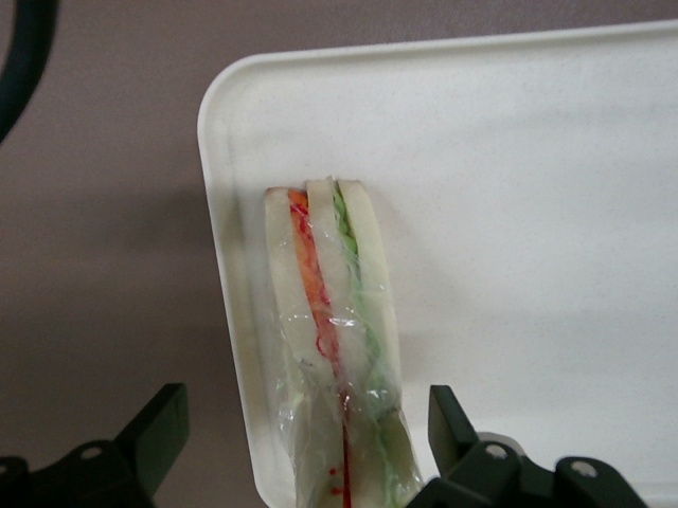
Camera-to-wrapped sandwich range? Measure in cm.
About 16.1 cm.
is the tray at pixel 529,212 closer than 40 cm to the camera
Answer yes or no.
Yes.
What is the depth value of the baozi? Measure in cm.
Not in this picture.
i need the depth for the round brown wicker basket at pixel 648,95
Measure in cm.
Not visible.
